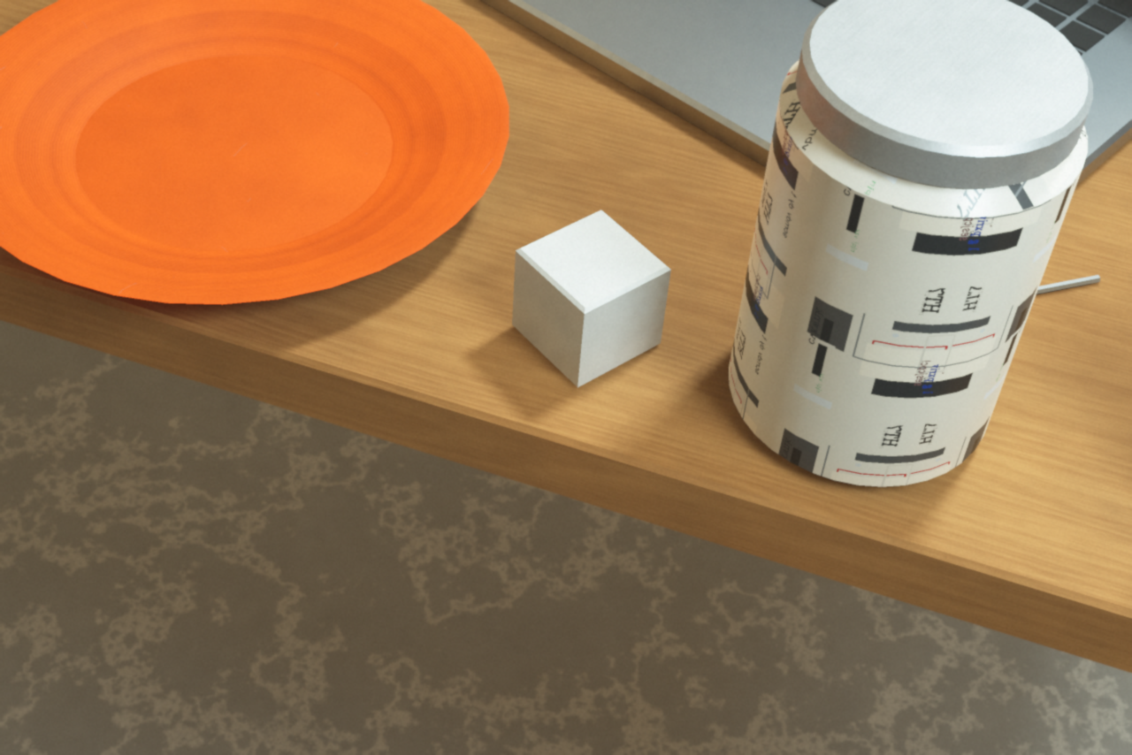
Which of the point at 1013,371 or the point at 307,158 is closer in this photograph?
the point at 1013,371

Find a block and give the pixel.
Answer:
[589,297]

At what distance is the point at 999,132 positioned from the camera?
43.5 cm

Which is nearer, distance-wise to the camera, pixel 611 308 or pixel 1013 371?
pixel 611 308

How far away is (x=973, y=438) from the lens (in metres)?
0.526

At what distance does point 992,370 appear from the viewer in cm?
50.0

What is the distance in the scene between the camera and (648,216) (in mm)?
619

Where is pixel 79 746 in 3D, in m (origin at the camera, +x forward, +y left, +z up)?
(1.444, 0.436, -0.331)

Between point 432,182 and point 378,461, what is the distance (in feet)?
3.645

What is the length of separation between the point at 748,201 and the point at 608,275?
112 millimetres

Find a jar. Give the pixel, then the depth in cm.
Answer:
[904,232], 44.7 cm

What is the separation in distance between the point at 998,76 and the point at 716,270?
167 millimetres

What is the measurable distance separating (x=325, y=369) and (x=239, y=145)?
0.402 feet

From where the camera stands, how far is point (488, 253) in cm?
59.9

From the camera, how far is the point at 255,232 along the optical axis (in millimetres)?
594

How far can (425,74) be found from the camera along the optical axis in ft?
2.142

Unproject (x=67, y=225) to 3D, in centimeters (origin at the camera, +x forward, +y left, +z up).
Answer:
(58.1, 17.9, 5.5)

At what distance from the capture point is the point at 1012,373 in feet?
1.875

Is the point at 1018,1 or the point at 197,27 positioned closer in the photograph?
the point at 197,27
